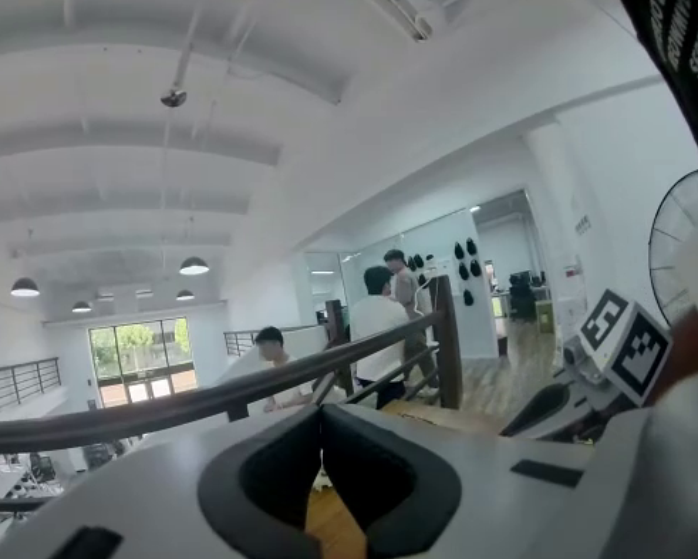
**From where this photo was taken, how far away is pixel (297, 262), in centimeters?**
365.0 centimeters

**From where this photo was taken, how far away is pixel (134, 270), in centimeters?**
381.8 centimeters

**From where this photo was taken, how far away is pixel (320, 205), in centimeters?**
261.9 centimeters

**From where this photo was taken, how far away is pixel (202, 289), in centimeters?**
495.8 centimeters

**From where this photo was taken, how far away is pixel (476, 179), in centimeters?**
231.9 centimeters

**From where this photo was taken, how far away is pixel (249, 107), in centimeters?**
210.7 centimeters

